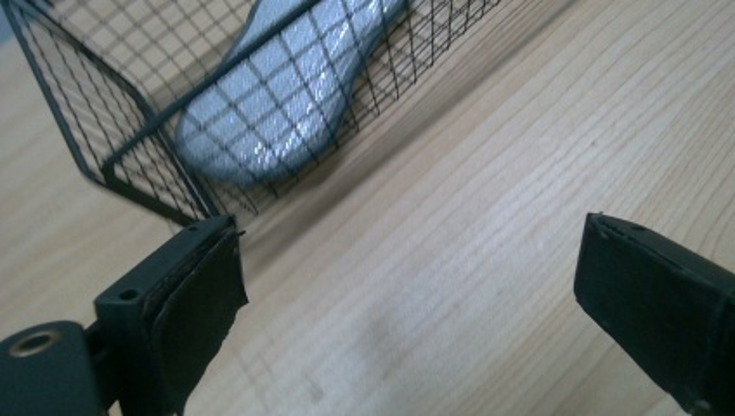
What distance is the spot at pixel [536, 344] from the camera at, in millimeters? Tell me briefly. From the lens, the spot at pixel [536, 344] is about 155 millimeters away.
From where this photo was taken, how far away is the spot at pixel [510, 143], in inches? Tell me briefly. The depth of the spot at pixel [510, 143] is 7.5 inches.
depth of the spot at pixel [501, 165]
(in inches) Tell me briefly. Seen from the camera, the spot at pixel [501, 165] lies at a depth of 7.4 inches.
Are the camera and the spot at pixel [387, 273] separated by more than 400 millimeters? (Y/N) N
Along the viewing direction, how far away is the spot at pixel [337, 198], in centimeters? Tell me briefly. The spot at pixel [337, 198] appears at a camera distance of 20.3 centimeters.
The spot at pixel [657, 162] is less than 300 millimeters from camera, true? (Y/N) Y
